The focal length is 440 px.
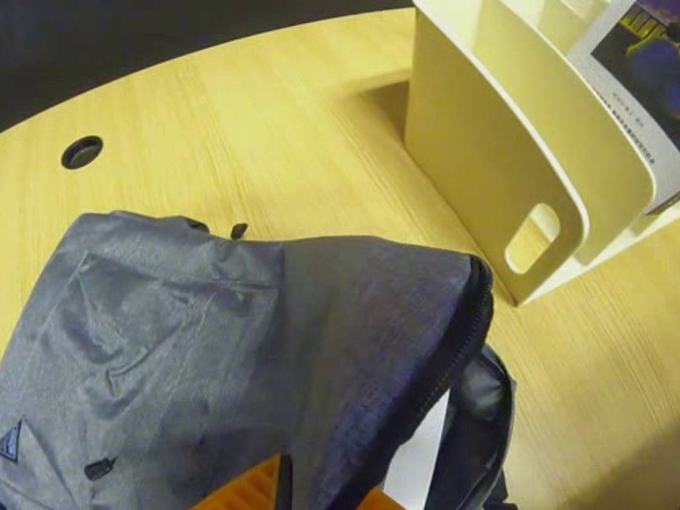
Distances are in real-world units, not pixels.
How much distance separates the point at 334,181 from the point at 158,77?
1.007 feet

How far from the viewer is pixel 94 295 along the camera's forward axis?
320 millimetres

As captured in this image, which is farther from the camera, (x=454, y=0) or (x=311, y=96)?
(x=311, y=96)

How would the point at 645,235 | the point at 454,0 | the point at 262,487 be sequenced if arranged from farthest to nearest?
1. the point at 645,235
2. the point at 454,0
3. the point at 262,487

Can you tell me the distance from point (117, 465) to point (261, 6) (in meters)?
0.595

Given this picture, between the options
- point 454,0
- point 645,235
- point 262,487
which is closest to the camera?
point 262,487

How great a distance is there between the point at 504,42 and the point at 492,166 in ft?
0.464

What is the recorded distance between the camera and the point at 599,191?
31.4cm

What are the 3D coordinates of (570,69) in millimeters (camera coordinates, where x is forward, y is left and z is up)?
(276, -183, 167)

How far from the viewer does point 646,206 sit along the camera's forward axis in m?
0.273

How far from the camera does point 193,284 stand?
325mm

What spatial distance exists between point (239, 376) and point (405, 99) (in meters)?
0.377

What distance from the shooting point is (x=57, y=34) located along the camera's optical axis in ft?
1.210

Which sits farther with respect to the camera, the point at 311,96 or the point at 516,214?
the point at 311,96

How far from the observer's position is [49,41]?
0.371 metres

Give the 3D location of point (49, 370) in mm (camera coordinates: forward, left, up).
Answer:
(284, 236, -104)

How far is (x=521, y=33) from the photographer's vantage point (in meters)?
0.298

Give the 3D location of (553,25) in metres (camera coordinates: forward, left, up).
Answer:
(0.346, -0.224, 0.269)

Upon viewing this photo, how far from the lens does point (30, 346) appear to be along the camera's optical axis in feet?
0.963

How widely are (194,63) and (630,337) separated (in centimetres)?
61.6

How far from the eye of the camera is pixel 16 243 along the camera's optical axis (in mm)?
383

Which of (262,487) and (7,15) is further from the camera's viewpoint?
(7,15)

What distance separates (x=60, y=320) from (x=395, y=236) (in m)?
0.305
